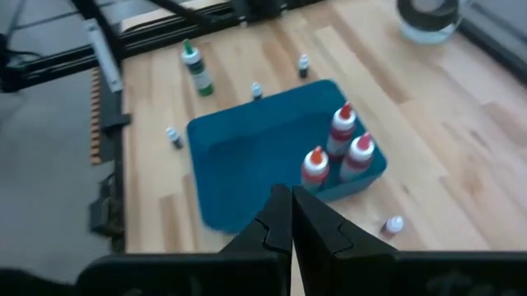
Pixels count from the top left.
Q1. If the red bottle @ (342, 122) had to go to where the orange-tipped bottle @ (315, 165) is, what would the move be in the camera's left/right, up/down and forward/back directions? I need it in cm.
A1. left by 4.2 centimeters, then down by 5.5 centimeters, then back by 3.2 centimeters

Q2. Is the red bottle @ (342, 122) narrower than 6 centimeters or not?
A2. yes

